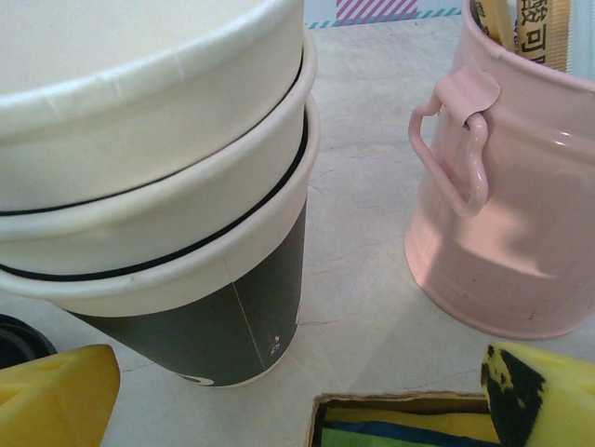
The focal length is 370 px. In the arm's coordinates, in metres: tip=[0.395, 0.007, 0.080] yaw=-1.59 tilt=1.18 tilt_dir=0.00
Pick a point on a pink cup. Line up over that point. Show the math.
Pink cup: at (507, 214)
Spot straight below the gripper: (309, 425)
Gap right in the image ≈ 0.065 m
Gap up in the image ≈ 0.041 m
Image right, in the arm's axes = (cos(yaw), sin(yaw)) = (cos(-1.59), sin(-1.59)) = (-0.019, -1.000)
Image up, in the arm's axes = (-sin(yaw), cos(yaw)) = (1.000, -0.019)
Move = gap right × image right + gap up × image up = 0.065 × (-0.019, -1.000) + 0.041 × (1.000, -0.019) = (0.040, -0.066) m
Goal = tip + move = (0.395, 0.007) + (0.040, -0.066) = (0.435, -0.059) m
Distance to move = √(0.040² + (-0.066)²) = 0.077 m
Lined up already (within 0.02 m)? 0.077 ≥ 0.02, so no
